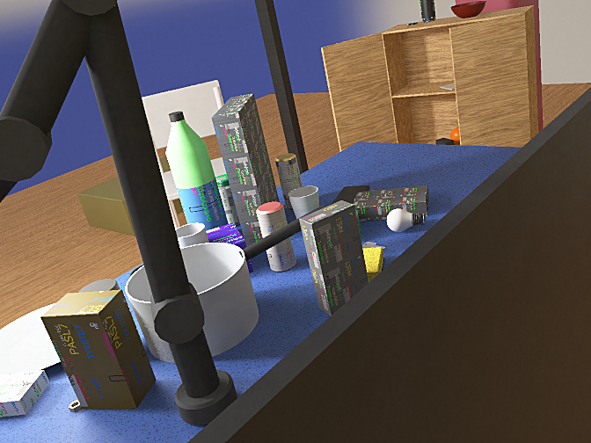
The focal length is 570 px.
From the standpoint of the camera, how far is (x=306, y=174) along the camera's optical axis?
167.0 centimetres

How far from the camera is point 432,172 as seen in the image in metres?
1.469

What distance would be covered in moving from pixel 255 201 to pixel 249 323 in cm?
34.8

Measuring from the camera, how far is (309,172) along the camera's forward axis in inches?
66.13

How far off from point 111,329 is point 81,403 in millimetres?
150

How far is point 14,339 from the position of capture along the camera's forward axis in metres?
1.096

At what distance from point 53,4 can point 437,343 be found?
1.622 ft

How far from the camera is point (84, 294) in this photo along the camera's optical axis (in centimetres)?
83.7

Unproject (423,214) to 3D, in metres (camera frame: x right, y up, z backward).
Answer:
(0.263, 0.014, -1.153)

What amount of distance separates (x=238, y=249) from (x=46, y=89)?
476 millimetres

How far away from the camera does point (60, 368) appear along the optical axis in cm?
98.3

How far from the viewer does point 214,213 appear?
127.5 centimetres

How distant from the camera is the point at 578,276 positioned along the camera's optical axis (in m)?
0.801

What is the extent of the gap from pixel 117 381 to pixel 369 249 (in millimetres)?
502

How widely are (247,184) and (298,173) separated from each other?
226 mm

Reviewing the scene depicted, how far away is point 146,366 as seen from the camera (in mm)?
868

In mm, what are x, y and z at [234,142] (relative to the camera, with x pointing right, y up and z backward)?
(-125, 162, -1179)

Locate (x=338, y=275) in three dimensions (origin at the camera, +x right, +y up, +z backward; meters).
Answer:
(0.071, -0.089, -0.933)
